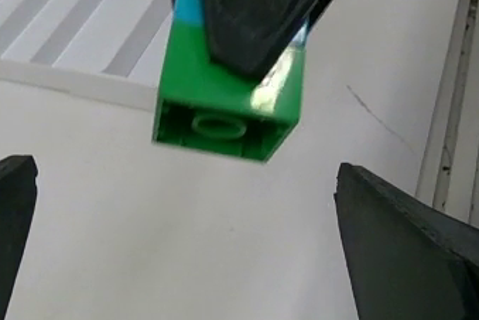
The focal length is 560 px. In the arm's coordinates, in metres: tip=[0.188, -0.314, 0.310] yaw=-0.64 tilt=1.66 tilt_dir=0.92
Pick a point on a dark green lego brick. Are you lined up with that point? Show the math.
Dark green lego brick: pixel (212, 109)
Where the gripper would land if lowered straight down: (182, 176)
Gap right in the picture ≈ 0.012 m
Gap up in the picture ≈ -0.001 m
Picture right, in the arm's axes = (cos(yaw), sin(yaw)) = (cos(-0.64), sin(-0.64)) = (0.802, -0.597)
Picture up, in the arm's axes = (-sin(yaw), cos(yaw)) = (0.597, 0.802)
Move = gap right * picture right + gap up * picture up = 0.012 * (0.802, -0.597) + (-0.001) * (0.597, 0.802) = (0.009, -0.008) m
Target = tip + move = (0.188, -0.314) + (0.009, -0.008) = (0.197, -0.322) m
Length of the move = sqrt(0.009^2 + (-0.008)^2) = 0.012 m
Lined up (within 0.02 m)? 0.012 < 0.02, so yes
